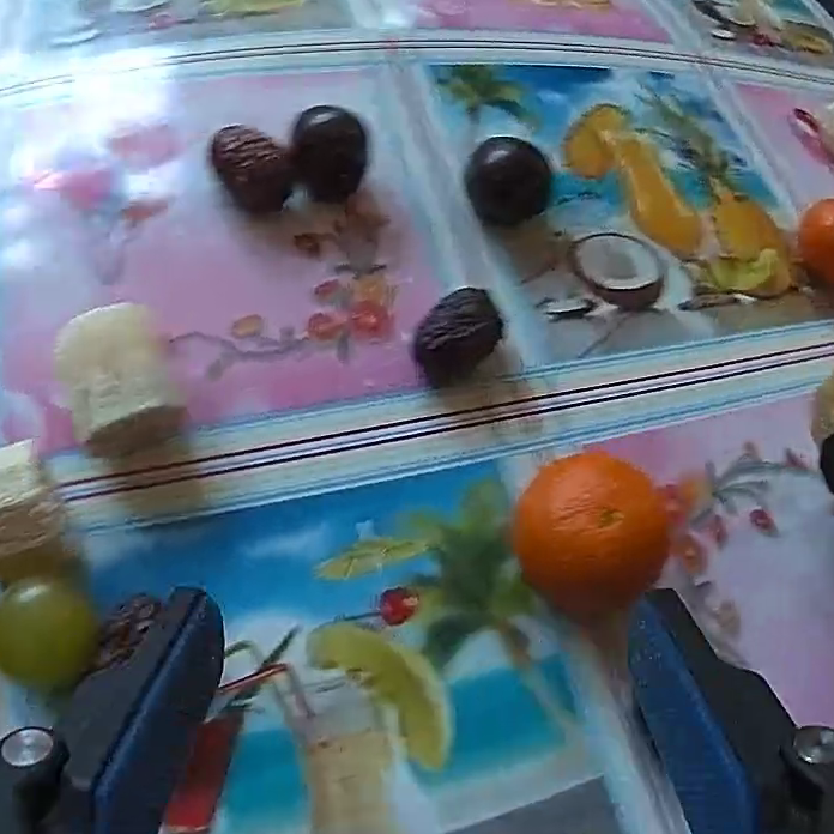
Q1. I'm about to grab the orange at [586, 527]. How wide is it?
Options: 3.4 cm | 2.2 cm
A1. 3.4 cm

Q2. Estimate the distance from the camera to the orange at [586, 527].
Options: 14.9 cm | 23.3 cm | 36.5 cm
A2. 14.9 cm

